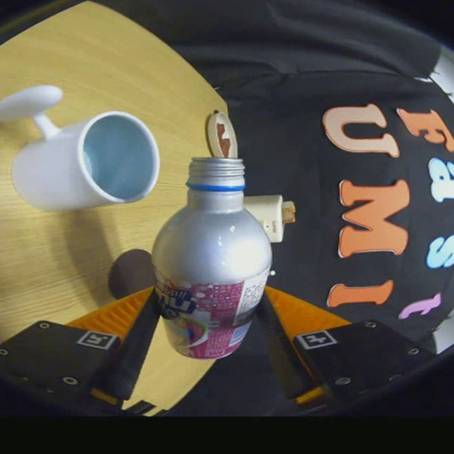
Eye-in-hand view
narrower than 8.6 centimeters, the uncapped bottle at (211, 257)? yes
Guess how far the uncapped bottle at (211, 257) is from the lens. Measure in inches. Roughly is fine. 4 inches
